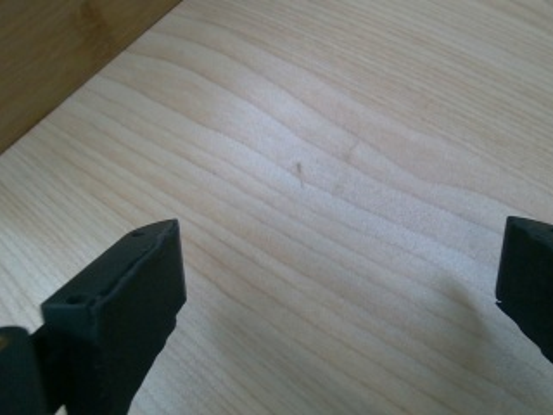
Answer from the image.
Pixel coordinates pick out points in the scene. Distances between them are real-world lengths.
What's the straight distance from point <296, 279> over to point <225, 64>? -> ~4 inches
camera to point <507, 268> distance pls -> ~3 inches
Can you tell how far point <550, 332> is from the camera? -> ~3 inches
